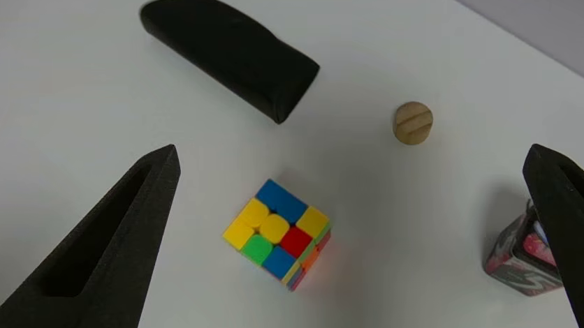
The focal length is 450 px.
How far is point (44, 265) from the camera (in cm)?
7.9
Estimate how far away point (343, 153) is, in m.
0.410
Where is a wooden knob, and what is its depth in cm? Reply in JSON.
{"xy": [414, 114], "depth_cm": 39.7}
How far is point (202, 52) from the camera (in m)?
0.424
